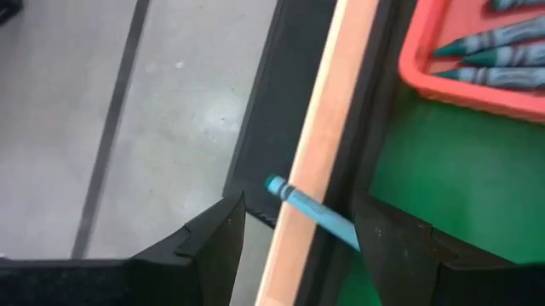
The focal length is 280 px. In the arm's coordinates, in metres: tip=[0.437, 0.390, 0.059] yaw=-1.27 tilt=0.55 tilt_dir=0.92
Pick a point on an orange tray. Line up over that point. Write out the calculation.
Orange tray: pixel (443, 81)
Where the gripper would land: (314, 199)
Gap right in the image ≈ 0.051 m
Gap up in the image ≈ 0.042 m
Image right, in the arm's axes = (cos(yaw), sin(yaw)) = (cos(-1.27), sin(-1.27)) = (0.296, -0.955)
Image up, in the arm's axes = (-sin(yaw), cos(yaw)) = (0.955, 0.296)
Move = gap right × image right + gap up × image up = 0.051 × (0.296, -0.955) + 0.042 × (0.955, 0.296) = (0.055, -0.036) m
Target = tip + move = (0.437, 0.390) + (0.055, -0.036) = (0.492, 0.354) m
Distance to move = √(0.055² + (-0.036)²) = 0.066 m
Already lined up (within 0.02 m)? 0.066 ≥ 0.02, so no
